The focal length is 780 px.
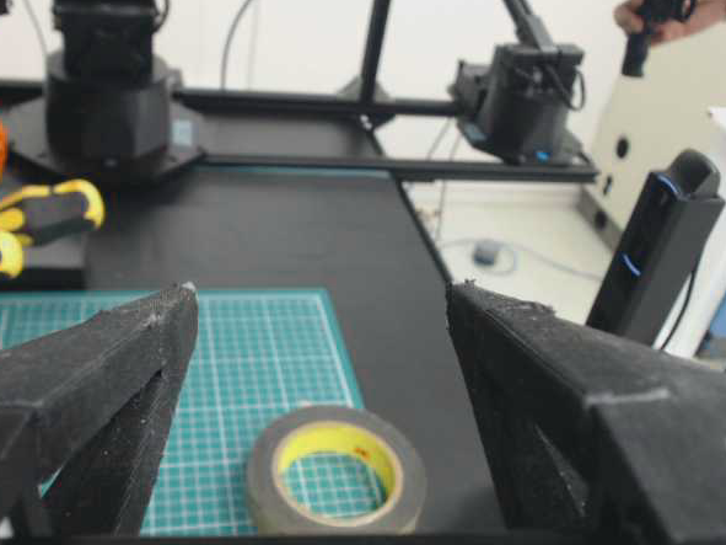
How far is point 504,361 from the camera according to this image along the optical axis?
126mm

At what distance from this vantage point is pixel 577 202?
8.222 feet

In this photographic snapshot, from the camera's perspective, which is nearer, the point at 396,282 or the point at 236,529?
the point at 236,529

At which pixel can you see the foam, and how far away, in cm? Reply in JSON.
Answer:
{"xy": [264, 475], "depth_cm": 50.0}

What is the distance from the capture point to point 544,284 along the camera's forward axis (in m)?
2.116

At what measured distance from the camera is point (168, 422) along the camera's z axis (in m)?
0.145

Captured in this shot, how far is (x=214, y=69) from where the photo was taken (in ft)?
6.917

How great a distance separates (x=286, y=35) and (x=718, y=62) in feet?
3.583

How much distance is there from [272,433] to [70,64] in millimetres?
459

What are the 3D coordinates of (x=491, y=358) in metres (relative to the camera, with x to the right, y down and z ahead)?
(0.022, 0.015, 0.134)

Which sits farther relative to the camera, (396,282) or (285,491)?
(396,282)

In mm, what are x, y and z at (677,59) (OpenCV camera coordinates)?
(821, -555, 2051)

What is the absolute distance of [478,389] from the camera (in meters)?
0.145

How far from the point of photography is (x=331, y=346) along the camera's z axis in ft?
2.129

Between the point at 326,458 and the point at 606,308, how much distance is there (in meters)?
0.216

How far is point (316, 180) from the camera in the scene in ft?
2.848

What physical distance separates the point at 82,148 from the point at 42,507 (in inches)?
29.42

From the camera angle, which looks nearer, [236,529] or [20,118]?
[236,529]
